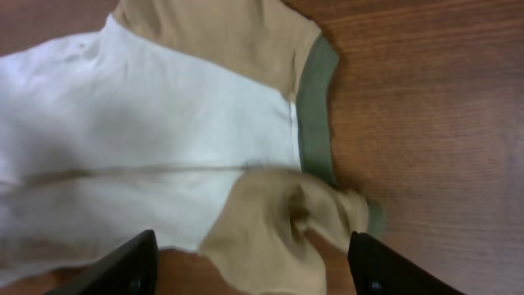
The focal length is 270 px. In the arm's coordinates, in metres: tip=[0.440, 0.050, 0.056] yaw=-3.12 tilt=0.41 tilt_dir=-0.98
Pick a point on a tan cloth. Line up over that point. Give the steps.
Tan cloth: at (282, 203)
Where the gripper would land: (281, 201)
Error right in the picture ≈ 0.001 m
Error up in the picture ≈ -0.001 m
Picture right, in the arm's axes = (cos(yaw), sin(yaw)) = (cos(-3.12), sin(-3.12)) = (-1.000, -0.022)
Picture up, in the arm's axes = (-sin(yaw), cos(yaw)) = (0.022, -1.000)
Move = error right * picture right + error up * picture up = 0.001 * (-1.000, -0.022) + (-0.001) * (0.022, -1.000) = (-0.001, 0.001) m
New position = tip + move = (0.440, 0.050) + (-0.001, 0.001) = (0.439, 0.051) m
Length of the move = sqrt((-0.001)^2 + 0.001^2) = 0.001 m
Already lined up (within 0.02 m)? 0.001 < 0.02, so yes
